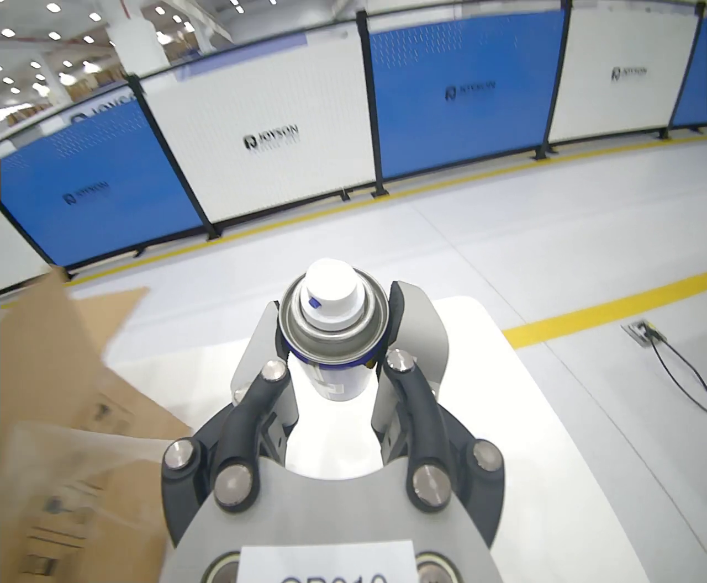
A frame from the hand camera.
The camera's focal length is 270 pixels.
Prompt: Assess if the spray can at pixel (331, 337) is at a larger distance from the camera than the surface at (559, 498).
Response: no

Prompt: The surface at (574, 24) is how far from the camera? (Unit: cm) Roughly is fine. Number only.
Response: 159

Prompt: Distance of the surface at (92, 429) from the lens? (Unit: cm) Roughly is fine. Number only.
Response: 21

